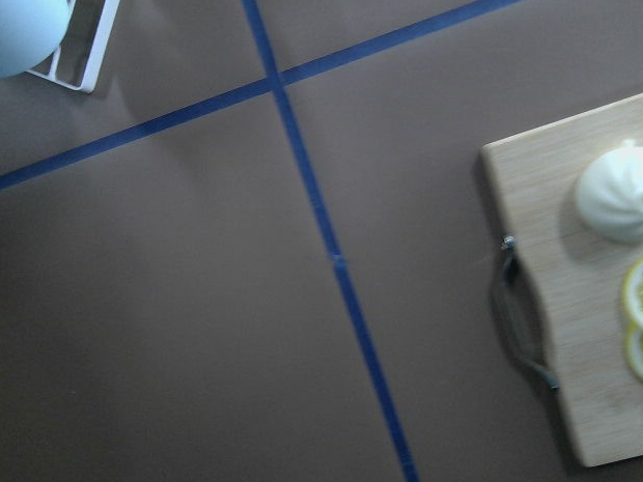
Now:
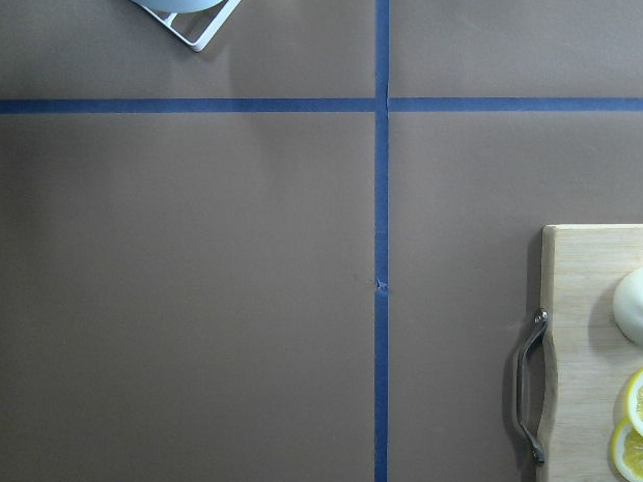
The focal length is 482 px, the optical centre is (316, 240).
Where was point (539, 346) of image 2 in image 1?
[518, 271]
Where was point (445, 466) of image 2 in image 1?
[458, 419]
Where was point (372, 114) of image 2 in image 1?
[270, 94]
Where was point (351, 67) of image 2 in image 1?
[234, 56]
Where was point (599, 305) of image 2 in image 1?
[565, 211]
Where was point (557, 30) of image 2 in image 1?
out of view
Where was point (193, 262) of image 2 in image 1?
[152, 291]
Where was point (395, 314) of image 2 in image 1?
[358, 283]
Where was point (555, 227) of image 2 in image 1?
[489, 146]
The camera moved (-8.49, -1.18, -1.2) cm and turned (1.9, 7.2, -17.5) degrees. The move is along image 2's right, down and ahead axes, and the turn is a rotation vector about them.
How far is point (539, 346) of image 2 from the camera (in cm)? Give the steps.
Same point in image 1: (518, 271)
Lens distortion: small
Corrected for the turn = (518, 271) rotated by (-1.9, -7.2, 17.5) degrees = (432, 334)
Parallax in x = 432 - 539 = -107 px
Pixels from centre = 432 - 316 = 116 px
Depth = (focal length * move right - pixels from centre * move ahead) / parallax = (482 * (-8.49) - 116 * (-1.2)) / (-107) = (-4092.18 - (-139.2)) / (-107) = -3952.98 / (-107) = 36.9 cm
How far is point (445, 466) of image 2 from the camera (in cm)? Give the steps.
Same point in image 1: (458, 419)
Lens distortion: small
Corrected for the turn = (458, 419) rotated by (-1.9, -7.2, 17.5) degrees = (335, 458)
Parallax in x = 335 - 445 = -110 px
Pixels from centre = 335 - 316 = 19 px
Depth = (focal length * move right - pixels from centre * move ahead) / parallax = (482 * (-8.49) - 19 * (-1.2)) / (-110) = (-4092.18 - (-22.8)) / (-110) = -4069.38 / (-110) = 37.0 cm
